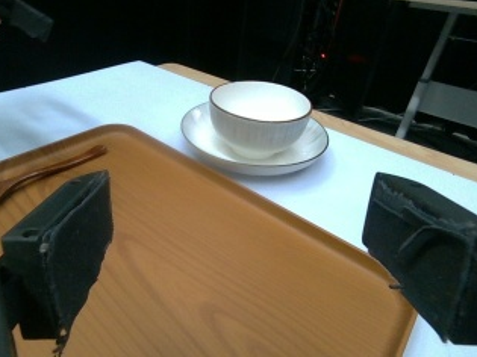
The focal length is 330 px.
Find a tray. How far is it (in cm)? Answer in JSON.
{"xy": [230, 282], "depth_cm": 24.9}
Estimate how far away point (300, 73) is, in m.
1.994
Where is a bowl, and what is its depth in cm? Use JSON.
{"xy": [261, 111], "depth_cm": 41.3}
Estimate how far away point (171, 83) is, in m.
0.608
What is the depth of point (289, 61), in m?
1.871
